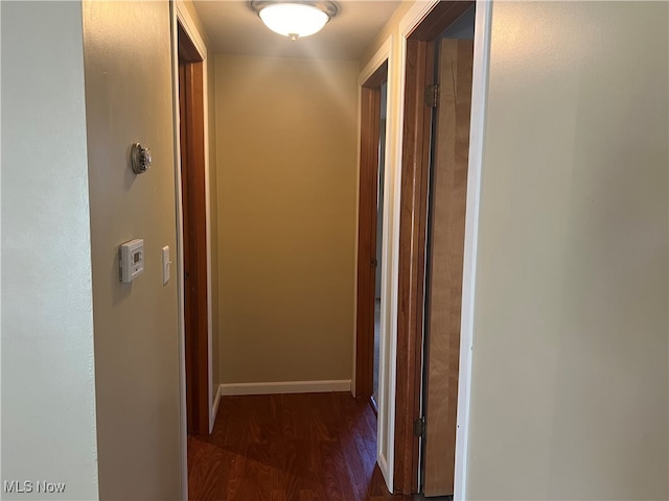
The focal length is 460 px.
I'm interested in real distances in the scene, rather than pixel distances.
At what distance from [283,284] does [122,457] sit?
1960 millimetres

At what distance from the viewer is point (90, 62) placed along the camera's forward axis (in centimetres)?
89

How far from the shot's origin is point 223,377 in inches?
120

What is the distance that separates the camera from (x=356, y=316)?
10.0 feet

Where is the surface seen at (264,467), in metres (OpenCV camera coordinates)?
(-0.34, 1.08, 2.30)

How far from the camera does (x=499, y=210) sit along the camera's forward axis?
108cm

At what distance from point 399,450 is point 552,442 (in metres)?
1.32

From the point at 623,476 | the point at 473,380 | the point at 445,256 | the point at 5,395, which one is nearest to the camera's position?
the point at 623,476

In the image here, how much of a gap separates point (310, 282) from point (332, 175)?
27.9 inches

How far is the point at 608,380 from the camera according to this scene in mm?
739

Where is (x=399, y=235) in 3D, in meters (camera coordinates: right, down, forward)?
(0.28, -0.06, 1.96)

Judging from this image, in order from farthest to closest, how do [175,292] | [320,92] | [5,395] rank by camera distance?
[320,92]
[175,292]
[5,395]

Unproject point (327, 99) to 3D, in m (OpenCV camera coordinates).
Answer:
(-0.04, -0.95, 2.92)

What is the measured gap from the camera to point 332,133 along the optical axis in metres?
2.95

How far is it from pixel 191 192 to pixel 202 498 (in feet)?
4.73

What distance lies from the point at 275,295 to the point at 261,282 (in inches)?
5.0

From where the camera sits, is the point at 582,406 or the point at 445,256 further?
the point at 445,256

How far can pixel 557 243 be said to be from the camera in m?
0.86

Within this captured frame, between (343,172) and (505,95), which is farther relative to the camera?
(343,172)

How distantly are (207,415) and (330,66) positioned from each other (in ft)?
7.21

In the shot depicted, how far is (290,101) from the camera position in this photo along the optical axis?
9.46ft

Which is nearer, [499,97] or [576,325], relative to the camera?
[576,325]

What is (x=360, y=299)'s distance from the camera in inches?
119
